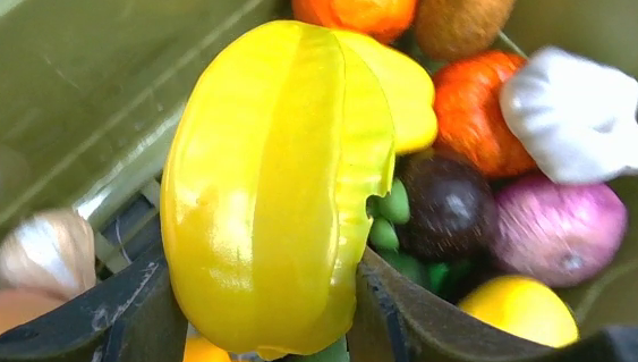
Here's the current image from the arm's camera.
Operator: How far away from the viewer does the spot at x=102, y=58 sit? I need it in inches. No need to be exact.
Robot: 7 inches.
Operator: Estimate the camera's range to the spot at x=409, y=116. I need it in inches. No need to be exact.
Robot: 10 inches.
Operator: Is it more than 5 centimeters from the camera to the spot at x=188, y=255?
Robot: Yep.
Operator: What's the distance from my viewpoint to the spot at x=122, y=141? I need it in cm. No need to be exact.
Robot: 25 centimeters.
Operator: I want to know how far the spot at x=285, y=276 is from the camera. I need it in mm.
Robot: 110 millimeters.
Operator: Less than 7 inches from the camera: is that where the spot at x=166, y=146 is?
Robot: Nope.
